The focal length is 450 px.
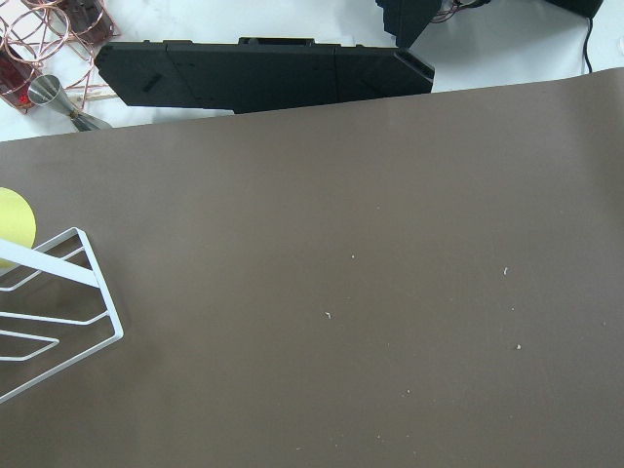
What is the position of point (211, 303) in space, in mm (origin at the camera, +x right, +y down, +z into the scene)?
(-103, 68, 460)

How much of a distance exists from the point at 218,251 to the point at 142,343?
0.119 m

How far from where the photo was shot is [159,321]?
1.512 ft

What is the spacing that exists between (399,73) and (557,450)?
39.3 centimetres

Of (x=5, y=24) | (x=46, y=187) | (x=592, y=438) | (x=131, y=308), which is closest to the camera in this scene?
(x=592, y=438)

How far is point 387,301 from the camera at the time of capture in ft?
1.451

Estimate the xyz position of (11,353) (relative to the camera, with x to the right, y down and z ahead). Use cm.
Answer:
(-31.1, 12.1, 46.7)

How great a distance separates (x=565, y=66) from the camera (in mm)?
606

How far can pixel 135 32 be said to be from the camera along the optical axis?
2.296 ft

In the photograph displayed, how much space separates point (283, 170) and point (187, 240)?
127 millimetres

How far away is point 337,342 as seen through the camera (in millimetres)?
437

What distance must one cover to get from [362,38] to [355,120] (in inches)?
8.56

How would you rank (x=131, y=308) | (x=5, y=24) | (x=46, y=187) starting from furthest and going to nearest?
(x=5, y=24), (x=46, y=187), (x=131, y=308)

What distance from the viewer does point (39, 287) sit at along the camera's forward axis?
0.485 m

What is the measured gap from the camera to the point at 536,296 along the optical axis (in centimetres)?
42.9

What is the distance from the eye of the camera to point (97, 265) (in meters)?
0.482

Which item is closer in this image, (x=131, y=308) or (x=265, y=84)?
(x=131, y=308)

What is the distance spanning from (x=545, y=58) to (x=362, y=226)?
38.1 cm

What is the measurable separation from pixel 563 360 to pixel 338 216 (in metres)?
0.248

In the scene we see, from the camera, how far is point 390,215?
0.466m

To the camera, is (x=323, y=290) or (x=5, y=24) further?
(x=5, y=24)

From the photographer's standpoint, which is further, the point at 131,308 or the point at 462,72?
the point at 462,72

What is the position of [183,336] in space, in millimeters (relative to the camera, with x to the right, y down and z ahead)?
(-129, 100, 454)
